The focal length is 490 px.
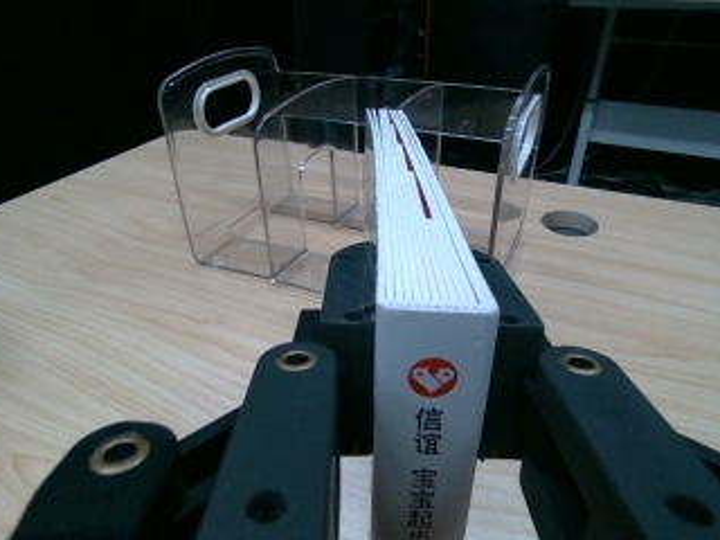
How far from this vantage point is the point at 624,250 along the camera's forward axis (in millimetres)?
398

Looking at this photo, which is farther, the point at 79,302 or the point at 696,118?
the point at 696,118

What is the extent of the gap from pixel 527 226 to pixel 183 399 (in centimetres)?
31.7

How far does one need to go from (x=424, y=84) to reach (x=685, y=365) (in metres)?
0.27

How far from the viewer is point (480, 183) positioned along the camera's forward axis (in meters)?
0.52

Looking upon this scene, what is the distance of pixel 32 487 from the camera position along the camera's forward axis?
246mm

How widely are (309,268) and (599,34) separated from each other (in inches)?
63.41

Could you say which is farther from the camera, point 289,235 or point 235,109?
point 235,109

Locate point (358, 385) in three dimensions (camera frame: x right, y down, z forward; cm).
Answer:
(0.0, 1.9, 8.2)

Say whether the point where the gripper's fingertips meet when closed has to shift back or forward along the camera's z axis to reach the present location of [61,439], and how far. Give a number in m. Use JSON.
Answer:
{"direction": "forward", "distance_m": 0.158}

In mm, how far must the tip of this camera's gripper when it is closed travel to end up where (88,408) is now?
255

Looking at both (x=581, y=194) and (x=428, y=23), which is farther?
(x=428, y=23)

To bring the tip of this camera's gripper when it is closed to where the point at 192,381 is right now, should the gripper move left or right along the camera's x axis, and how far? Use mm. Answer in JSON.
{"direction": "left", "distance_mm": 114}

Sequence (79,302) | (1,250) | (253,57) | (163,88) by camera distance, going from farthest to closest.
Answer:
(1,250), (253,57), (79,302), (163,88)

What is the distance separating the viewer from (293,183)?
14.39 inches

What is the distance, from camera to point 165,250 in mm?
429

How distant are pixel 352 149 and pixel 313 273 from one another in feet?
0.41

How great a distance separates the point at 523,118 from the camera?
0.28m

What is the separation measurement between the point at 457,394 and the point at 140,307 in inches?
13.40

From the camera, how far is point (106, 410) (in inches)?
11.25

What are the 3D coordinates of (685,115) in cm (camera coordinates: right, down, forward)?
(103.9, -49.3, 152.7)

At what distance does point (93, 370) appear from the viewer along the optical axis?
31.3cm

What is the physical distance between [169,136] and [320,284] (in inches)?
5.96

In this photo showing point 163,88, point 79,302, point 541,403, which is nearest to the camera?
point 541,403

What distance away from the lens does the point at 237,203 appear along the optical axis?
43.2 centimetres

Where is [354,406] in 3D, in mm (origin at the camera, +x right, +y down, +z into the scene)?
(-1, 23, 83)

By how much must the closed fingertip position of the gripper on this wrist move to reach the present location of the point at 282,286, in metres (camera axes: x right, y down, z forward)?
(-0.070, 0.006, 0.264)
